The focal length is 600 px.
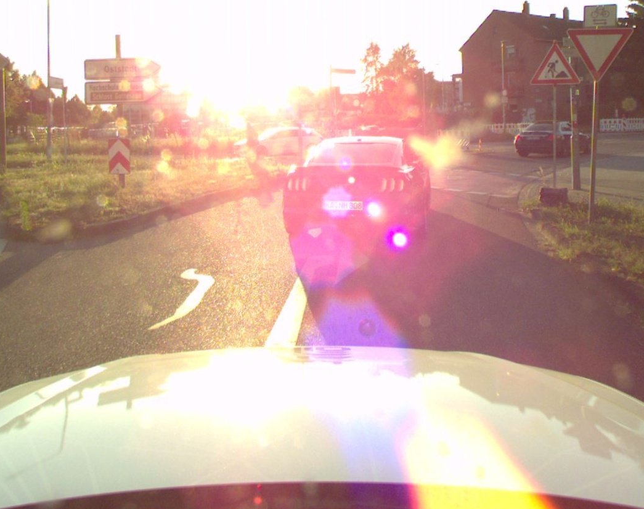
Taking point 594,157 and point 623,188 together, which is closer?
point 623,188

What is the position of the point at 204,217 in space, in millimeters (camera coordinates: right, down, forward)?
(-2140, -690, 10752)

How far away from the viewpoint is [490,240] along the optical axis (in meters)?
8.48

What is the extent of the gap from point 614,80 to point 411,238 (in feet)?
236

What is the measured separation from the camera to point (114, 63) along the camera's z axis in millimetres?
12199

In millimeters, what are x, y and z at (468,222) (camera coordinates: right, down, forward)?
(2348, -563, 9921)

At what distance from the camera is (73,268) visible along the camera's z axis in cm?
702

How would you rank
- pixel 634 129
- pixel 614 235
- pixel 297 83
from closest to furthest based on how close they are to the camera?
pixel 614 235, pixel 297 83, pixel 634 129

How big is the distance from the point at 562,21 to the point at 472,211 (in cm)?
6689

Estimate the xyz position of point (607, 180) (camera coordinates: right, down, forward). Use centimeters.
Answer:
(734, -197, 1578)

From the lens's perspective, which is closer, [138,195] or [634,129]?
[138,195]

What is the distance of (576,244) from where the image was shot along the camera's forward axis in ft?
24.0

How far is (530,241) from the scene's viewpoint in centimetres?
841

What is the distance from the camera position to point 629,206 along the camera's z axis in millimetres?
11024

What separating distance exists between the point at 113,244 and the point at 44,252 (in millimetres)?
892

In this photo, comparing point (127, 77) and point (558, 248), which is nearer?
point (558, 248)

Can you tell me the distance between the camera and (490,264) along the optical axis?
713 centimetres

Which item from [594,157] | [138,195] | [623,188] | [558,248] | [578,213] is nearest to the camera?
[558,248]

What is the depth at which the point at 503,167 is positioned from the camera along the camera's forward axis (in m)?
20.6

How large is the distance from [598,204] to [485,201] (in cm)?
248

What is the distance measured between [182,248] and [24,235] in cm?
241

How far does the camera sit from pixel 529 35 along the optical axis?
193ft

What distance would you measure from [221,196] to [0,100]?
63390 millimetres
